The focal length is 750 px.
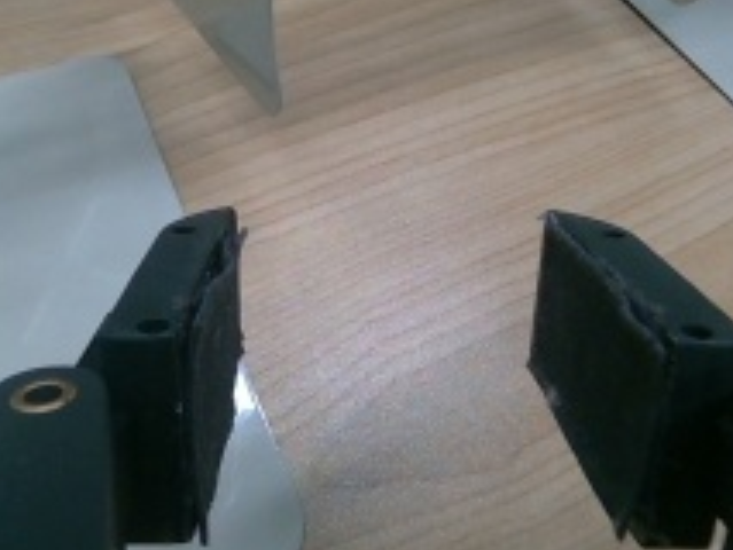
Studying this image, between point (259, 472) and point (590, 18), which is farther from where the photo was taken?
point (590, 18)

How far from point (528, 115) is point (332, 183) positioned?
5.5 centimetres

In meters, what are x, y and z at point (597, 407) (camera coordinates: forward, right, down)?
(0.086, 0.025, 0.015)

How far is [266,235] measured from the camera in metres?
0.158

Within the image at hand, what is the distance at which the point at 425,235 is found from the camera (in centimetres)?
16.1

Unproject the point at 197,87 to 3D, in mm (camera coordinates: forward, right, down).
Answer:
(184, -43, -47)

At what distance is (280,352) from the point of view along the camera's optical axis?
0.141 meters

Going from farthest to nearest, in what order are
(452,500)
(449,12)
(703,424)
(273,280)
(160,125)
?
(449,12), (160,125), (273,280), (452,500), (703,424)

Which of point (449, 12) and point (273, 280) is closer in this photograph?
point (273, 280)

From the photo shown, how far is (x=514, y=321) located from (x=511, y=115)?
0.200ft

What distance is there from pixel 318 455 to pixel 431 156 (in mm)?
78

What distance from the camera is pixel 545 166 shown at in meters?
0.176

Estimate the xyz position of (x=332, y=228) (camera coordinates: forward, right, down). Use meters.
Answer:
(0.160, -0.008, -0.010)

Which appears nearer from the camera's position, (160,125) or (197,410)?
(197,410)

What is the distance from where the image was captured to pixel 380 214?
0.164 meters

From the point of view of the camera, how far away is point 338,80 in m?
0.189

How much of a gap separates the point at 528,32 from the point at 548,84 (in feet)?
0.071

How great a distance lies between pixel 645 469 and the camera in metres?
0.076

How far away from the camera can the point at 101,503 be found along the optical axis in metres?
0.054

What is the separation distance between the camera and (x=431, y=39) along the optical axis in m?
0.202

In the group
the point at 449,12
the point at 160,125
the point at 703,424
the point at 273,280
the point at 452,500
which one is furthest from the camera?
the point at 449,12

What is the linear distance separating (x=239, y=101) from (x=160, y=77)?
0.074ft

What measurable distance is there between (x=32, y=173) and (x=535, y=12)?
5.63 inches
